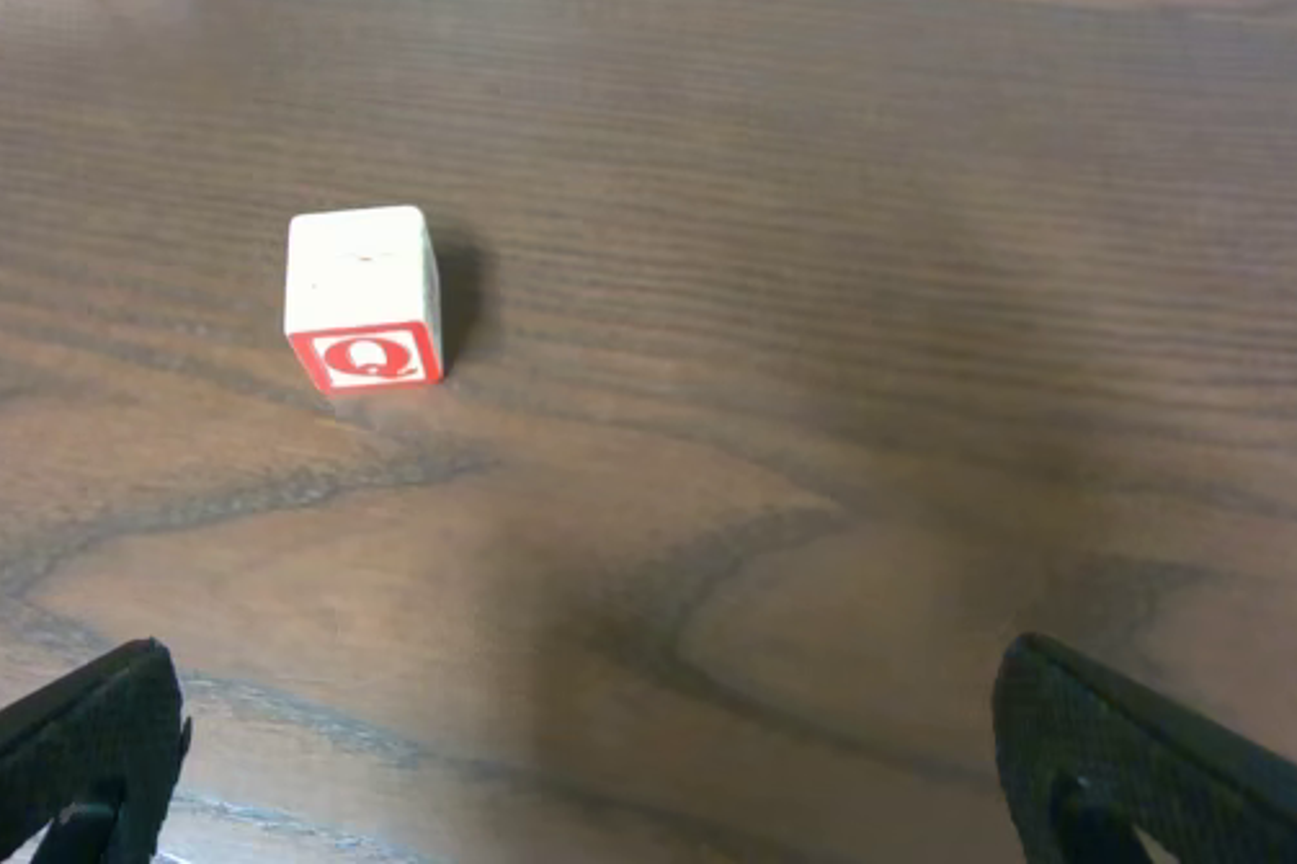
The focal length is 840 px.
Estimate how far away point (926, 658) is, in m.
0.17
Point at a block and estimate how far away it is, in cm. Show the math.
Pixel: (362, 274)
Endpoints: (355, 209), (366, 391)
Span in pixels = √((366 − 355)² + (391 − 209)²) = 182 px
Physical span ≈ 4.2 cm
Depth = focal length × physical span / span in pixels = 840 × 4.2 / 182 = 19.4 cm
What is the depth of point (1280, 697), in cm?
17.0
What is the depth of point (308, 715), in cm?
16.9
